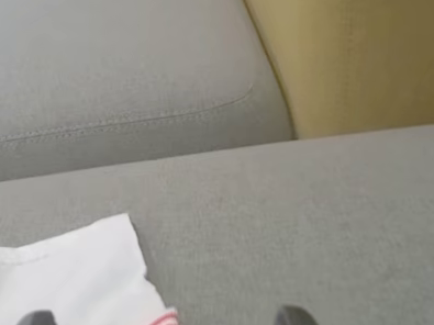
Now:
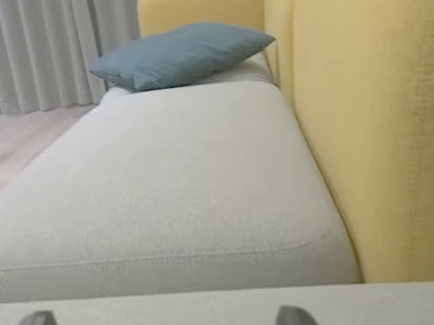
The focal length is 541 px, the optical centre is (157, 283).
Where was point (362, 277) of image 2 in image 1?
[293, 132]
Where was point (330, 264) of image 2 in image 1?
[258, 122]
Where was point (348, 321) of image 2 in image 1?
[269, 182]
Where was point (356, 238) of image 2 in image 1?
[287, 89]
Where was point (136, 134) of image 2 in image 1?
out of view
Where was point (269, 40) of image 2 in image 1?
out of view
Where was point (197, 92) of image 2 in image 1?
out of view
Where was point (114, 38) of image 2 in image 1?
out of view
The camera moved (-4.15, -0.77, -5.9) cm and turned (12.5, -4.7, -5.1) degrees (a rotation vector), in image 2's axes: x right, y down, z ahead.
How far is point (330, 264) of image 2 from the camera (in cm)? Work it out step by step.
Same point in image 1: (258, 122)
Lens distortion: small
Corrected for the turn = (258, 122) rotated by (-12.5, 4.7, 5.1) degrees = (309, 254)
Parallax in x = 309 - 330 = -21 px
Pixels from centre = 309 - 157 = 152 px
Depth = (focal length * move right - pixels from centre * move ahead) / parallax = (541 * (-4.15) - 152 * (-5.9)) / (-21) = (-2245.15 - (-896.8)) / (-21) = -1348.35 / (-21) = 64.2 cm
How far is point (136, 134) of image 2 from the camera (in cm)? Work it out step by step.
Same point in image 1: out of view, so can't triangulate
Depth by eye: about 108.3 cm
